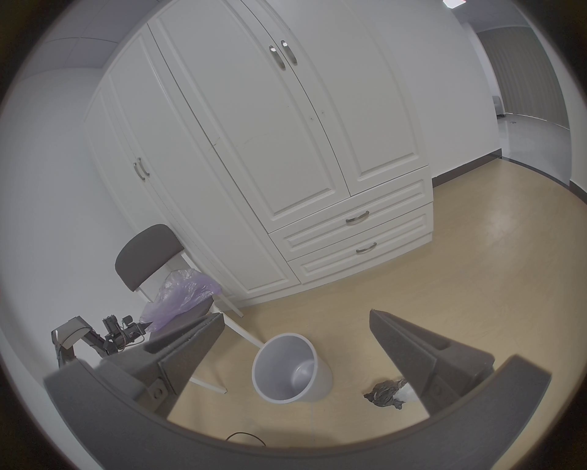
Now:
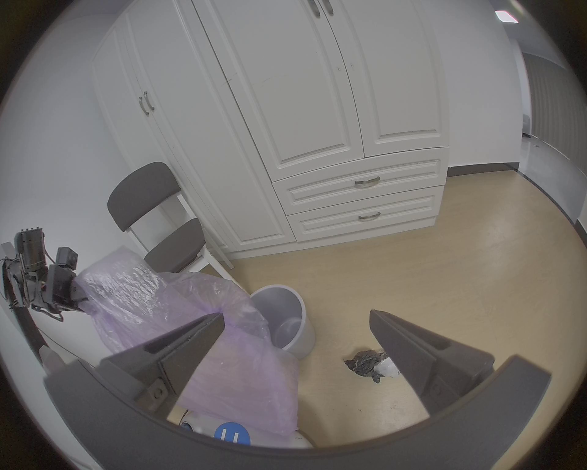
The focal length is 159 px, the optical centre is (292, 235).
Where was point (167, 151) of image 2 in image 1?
[167, 213]
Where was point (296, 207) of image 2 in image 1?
[295, 252]
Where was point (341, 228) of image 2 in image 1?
[342, 264]
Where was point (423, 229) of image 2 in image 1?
[422, 247]
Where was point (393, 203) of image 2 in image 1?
[387, 231]
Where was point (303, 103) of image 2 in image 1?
[284, 158]
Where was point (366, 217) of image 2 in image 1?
[363, 249]
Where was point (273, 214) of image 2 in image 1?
[274, 262]
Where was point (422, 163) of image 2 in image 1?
[406, 188]
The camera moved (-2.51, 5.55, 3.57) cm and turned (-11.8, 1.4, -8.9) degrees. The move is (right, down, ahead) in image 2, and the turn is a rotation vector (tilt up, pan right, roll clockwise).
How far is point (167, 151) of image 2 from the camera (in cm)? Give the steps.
Same point in image 1: (167, 213)
Lens distortion: too large to triangulate
Estimated depth ≈ 58.3 cm
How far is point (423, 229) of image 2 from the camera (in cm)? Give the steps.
Same point in image 1: (422, 247)
Lens distortion: too large to triangulate
Estimated depth ≈ 72.9 cm
